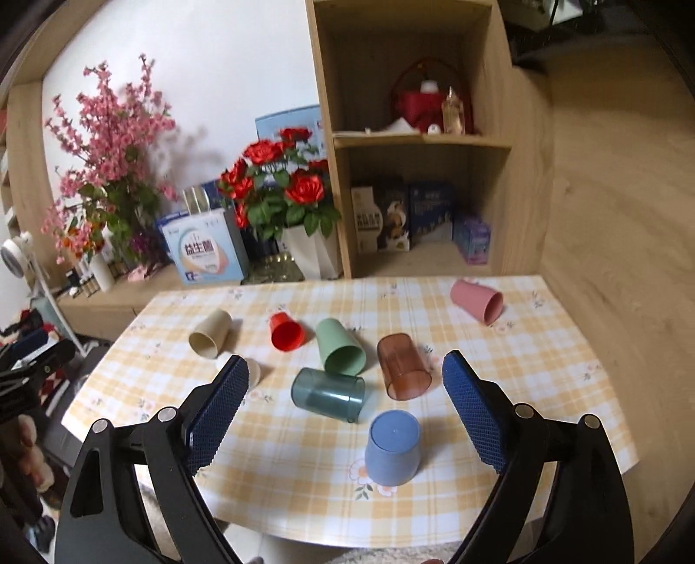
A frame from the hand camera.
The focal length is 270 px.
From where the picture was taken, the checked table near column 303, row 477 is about two hundred ninety-three millimetres away.
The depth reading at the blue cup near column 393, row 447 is two hundred thirty millimetres.
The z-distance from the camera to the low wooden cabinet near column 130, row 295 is nine hundred seven millimetres.
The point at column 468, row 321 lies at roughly five hundred sixteen millimetres from the camera.
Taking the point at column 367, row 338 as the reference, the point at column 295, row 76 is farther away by one hundred ninety millimetres.
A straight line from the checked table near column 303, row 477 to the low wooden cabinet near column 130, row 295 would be one thousand one hundred one millimetres long.
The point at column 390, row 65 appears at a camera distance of six hundred twenty-nine millimetres.
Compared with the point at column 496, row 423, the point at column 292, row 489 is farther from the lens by two hundred eleven millimetres.
